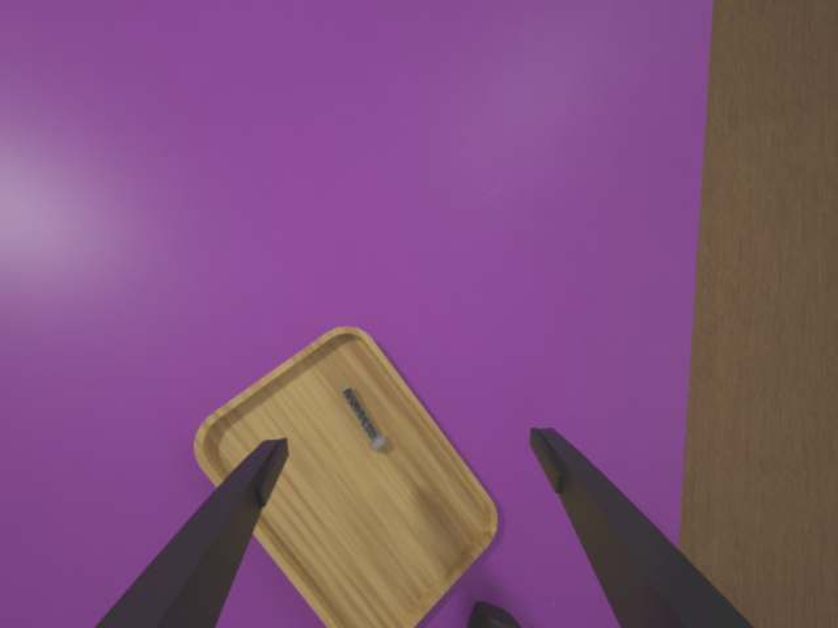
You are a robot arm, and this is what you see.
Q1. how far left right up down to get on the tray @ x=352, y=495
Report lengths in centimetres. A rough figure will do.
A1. left: 3 cm, down: 8 cm

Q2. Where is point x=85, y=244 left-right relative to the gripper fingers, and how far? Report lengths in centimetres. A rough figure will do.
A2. left: 17 cm

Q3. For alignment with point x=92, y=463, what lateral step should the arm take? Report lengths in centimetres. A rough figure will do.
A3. left: 16 cm

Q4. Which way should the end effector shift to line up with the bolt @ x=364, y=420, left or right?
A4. left

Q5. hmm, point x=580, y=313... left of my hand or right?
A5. right

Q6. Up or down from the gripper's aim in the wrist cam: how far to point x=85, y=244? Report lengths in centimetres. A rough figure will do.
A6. up: 6 cm

